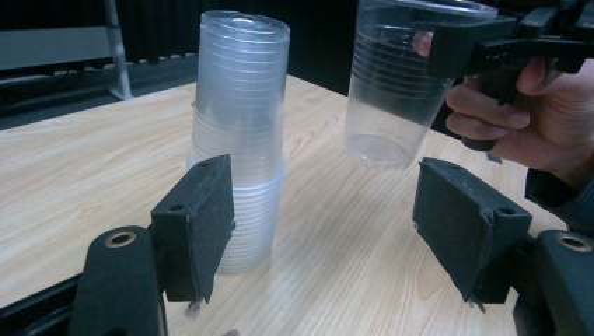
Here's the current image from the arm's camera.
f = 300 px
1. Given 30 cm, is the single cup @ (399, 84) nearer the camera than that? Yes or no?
Yes.
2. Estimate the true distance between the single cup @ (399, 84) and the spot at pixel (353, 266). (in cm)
17 cm.
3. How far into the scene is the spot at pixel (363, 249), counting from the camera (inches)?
11 in.
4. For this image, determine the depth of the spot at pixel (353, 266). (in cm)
27 cm.
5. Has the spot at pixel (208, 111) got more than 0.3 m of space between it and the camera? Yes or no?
No.
